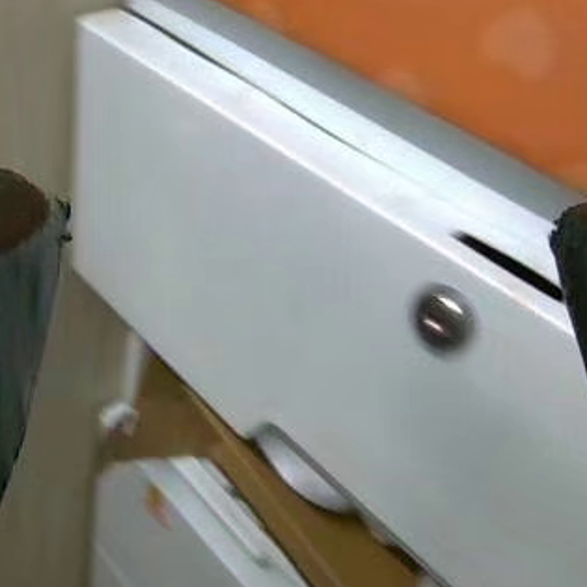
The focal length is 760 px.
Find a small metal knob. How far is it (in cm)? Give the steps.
Location: (444, 319)
Opposite edges: (418, 294), (466, 342)
Apparent span = √((466 − 418)² + (342 − 294)²) = 68 px
True span ≈ 1.9 cm
Distance = focal length × true span / apparent span = 760 × 1.9 / 68 = 21.2 cm
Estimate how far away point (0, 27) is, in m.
0.314
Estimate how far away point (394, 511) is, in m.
0.265
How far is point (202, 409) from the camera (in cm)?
37.9
